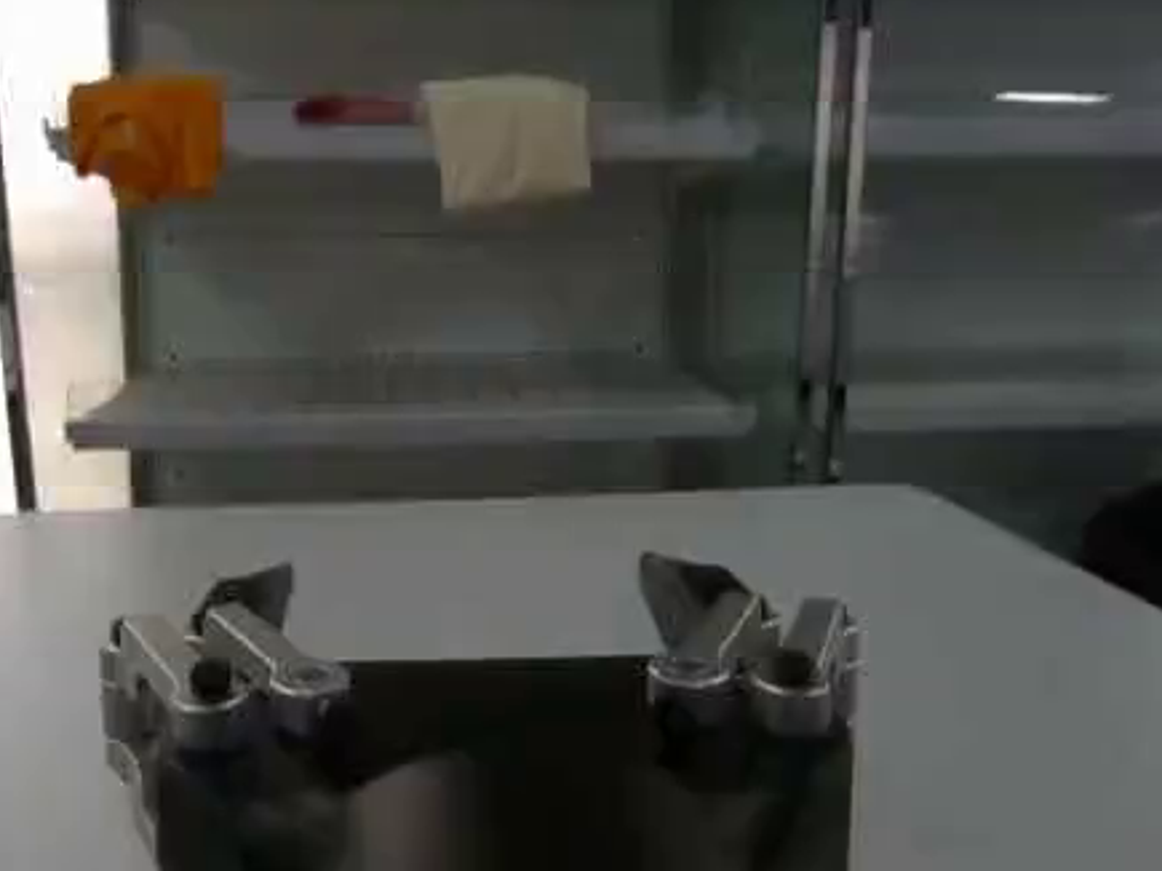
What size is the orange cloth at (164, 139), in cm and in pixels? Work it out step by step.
Physical size ~ 18.2 cm
Edge pixels: (72, 143), (221, 137)
Size in the image = sqrt((221 - 72)**2 + (143 - 137)**2) = 149 px
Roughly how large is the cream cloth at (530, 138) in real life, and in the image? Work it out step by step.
Physical size ~ 19.5 cm
Edge pixels: (432, 146), (587, 135)
Size in the image = sqrt((587 - 432)**2 + (146 - 135)**2) = 155 px
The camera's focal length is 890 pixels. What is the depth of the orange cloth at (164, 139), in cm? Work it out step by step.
Distance from the camera = focal length * physical size / size in the image = 890 * 18.2 / 149 = 108.7 cm
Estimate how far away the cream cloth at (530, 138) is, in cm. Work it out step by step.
Distance from the camera = focal length * physical size / size in the image = 890 * 19.5 / 155 = 112.0 cm
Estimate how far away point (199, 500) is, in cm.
154.0
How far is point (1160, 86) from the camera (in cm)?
147.0
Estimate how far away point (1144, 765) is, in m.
0.321
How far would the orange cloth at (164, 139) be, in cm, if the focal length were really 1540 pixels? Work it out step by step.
Distance from the camera = focal length * physical size / size in the image = 1540 * 18.2 / 149 = 188.1 cm
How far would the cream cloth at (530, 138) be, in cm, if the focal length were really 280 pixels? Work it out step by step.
Distance from the camera = focal length * physical size / size in the image = 280 * 19.5 / 155 = 35.2 cm
